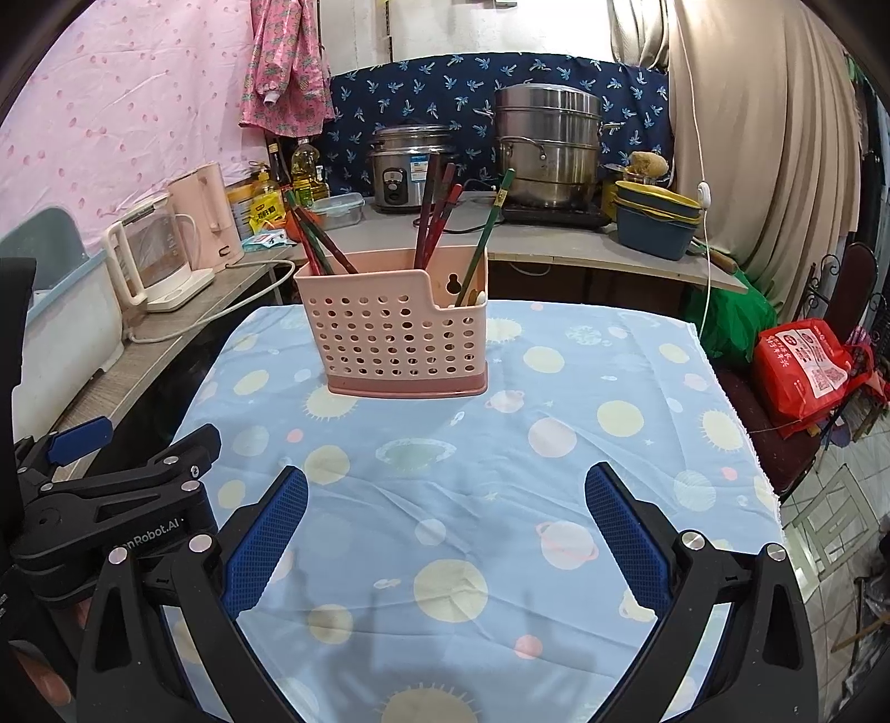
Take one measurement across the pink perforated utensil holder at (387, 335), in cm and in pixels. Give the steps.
True span ~ 15.9 cm
Edge pixels: (387, 249), (399, 397)
Span in the image = sqrt((399 - 387)**2 + (397 - 249)**2) = 148 px
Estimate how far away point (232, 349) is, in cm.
47.7
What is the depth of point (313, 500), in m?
0.275
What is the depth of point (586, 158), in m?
0.660
